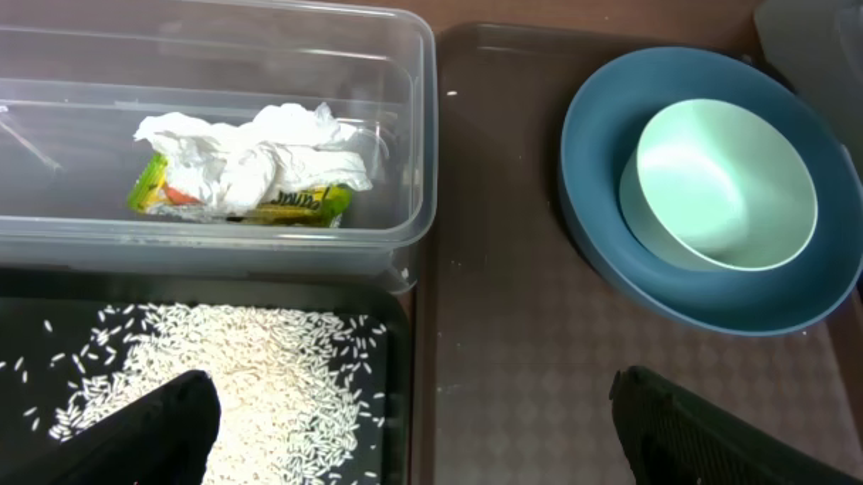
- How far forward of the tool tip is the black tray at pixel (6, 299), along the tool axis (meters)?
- 0.152 m
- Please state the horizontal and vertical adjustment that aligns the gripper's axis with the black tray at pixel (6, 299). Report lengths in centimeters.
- Left 23.9 cm and down 8.3 cm
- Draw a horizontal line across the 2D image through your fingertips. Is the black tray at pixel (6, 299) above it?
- Yes
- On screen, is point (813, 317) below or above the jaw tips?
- Above
